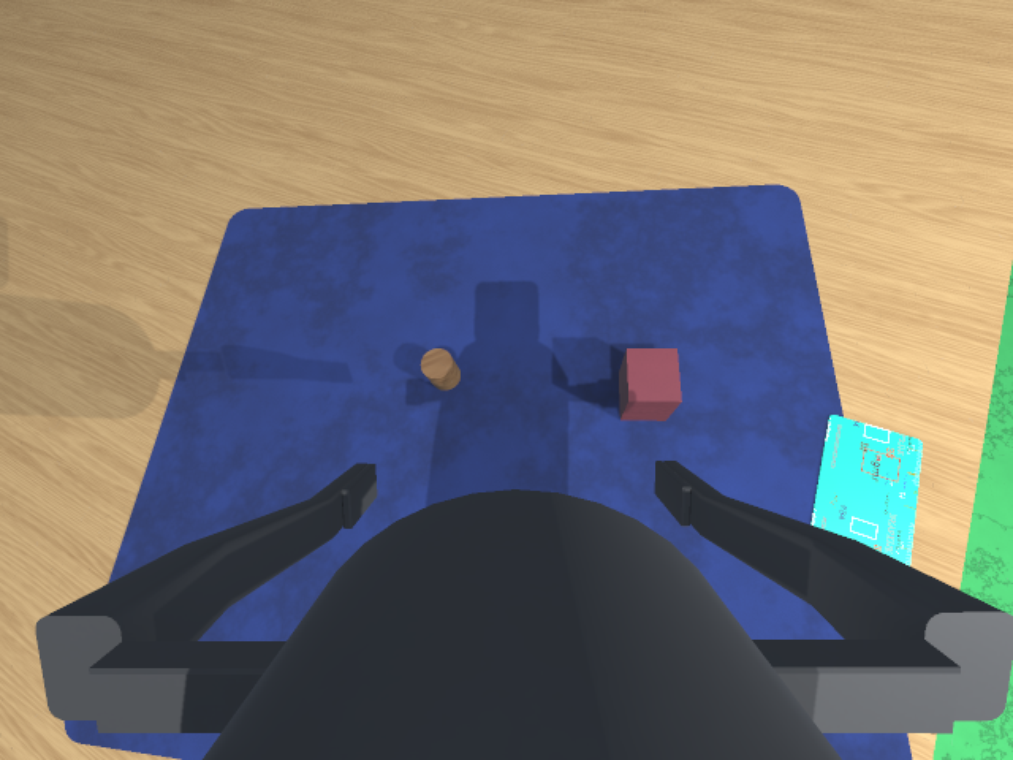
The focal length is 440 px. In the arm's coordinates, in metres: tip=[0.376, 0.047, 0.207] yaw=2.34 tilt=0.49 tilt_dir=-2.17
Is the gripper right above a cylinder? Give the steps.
Cylinder: pixel (440, 369)
Where the gripper would land: (541, 509)
Error right in the picture ~ -0.067 m
Error up in the picture ~ 0.094 m
Picture right, in the arm's axes = (cos(yaw), sin(yaw)) = (cos(2.34), sin(2.34)) = (-0.696, 0.718)
Picture up, in the arm's axes = (-sin(yaw), cos(yaw)) = (-0.718, -0.696)
Move = error right * picture right + error up * picture up = -0.067 * (-0.696, 0.718) + 0.094 * (-0.718, -0.696) = (-0.021, -0.114) m
New position = tip + move = (0.376, 0.047) + (-0.021, -0.114) = (0.355, -0.067) m
Distance to move = sqrt((-0.021)**2 + (-0.114)**2) = 0.116 m
Lined up (within 0.02 m)? 0.116 >= 0.02, so no
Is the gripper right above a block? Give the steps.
Block: pixel (649, 383)
Where the gripper would land: (541, 509)
Error right in the picture ~ 0.070 m
Error up in the picture ~ 0.070 m
Picture right, in the arm's axes = (cos(yaw), sin(yaw)) = (cos(2.34), sin(2.34)) = (-0.696, 0.718)
Picture up, in the arm's axes = (-sin(yaw), cos(yaw)) = (-0.718, -0.696)
Move = error right * picture right + error up * picture up = 0.070 * (-0.696, 0.718) + 0.070 * (-0.718, -0.696) = (-0.099, 0.002) m
New position = tip + move = (0.376, 0.047) + (-0.099, 0.002) = (0.277, 0.049) m
Distance to move = sqrt((-0.099)**2 + 0.002**2) = 0.099 m
Lined up (within 0.02 m)? 0.099 >= 0.02, so no
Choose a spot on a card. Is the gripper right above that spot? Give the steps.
Card: pixel (869, 486)
Where the gripper would land: (541, 509)
Error right in the picture ~ 0.204 m
Error up in the picture ~ 0.010 m
Picture right, in the arm's axes = (cos(yaw), sin(yaw)) = (cos(2.34), sin(2.34)) = (-0.696, 0.718)
Picture up, in the arm's axes = (-sin(yaw), cos(yaw)) = (-0.718, -0.696)
Move = error right * picture right + error up * picture up = 0.204 * (-0.696, 0.718) + 0.010 * (-0.718, -0.696) = (-0.149, 0.140) m
New position = tip + move = (0.376, 0.047) + (-0.149, 0.140) = (0.227, 0.187) m
Distance to move = sqrt((-0.149)**2 + 0.140**2) = 0.204 m
Lined up (within 0.02 m)? 0.204 >= 0.02, so no
